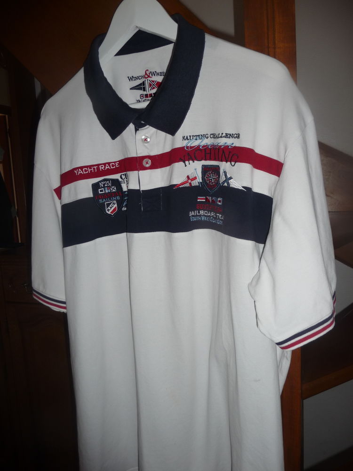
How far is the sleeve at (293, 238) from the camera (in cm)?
56.5
